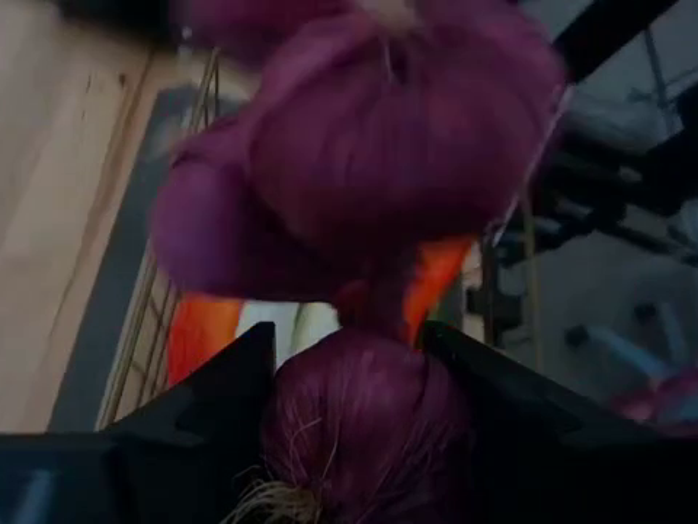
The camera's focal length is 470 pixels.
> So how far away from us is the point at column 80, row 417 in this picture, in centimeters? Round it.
27
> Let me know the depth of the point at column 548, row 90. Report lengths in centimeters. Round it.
8
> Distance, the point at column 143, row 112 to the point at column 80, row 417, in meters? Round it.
0.24
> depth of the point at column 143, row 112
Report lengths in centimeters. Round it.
37
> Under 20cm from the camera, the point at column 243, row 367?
yep
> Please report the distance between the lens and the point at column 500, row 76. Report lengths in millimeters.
83
